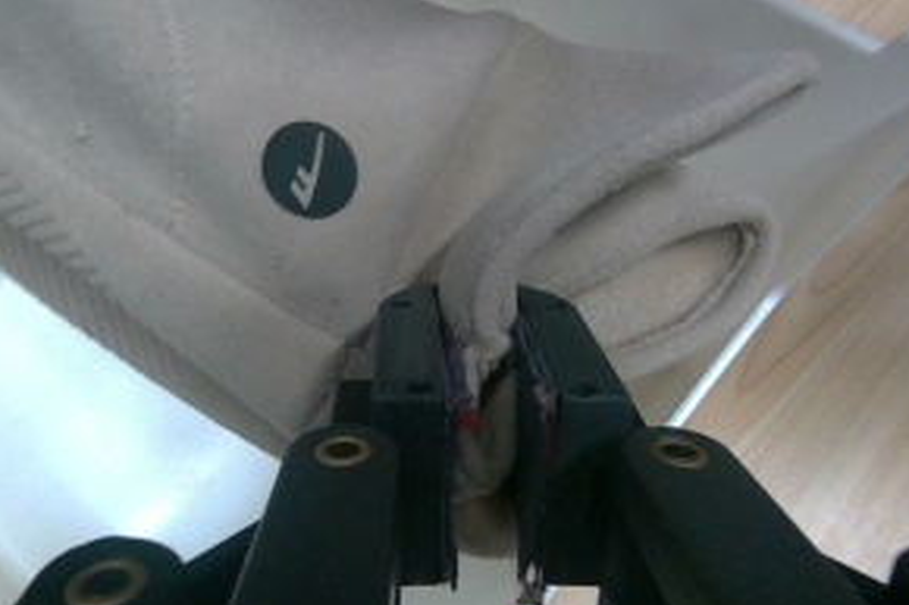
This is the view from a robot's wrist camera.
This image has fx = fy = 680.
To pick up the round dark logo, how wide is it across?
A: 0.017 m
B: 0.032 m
A
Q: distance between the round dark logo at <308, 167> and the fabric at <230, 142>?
0.015 m
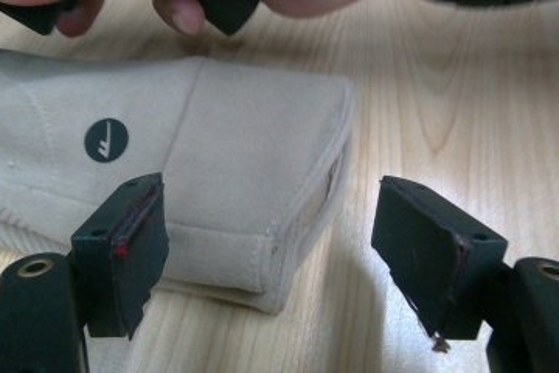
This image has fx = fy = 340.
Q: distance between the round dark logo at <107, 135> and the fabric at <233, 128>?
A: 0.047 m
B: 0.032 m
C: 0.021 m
A
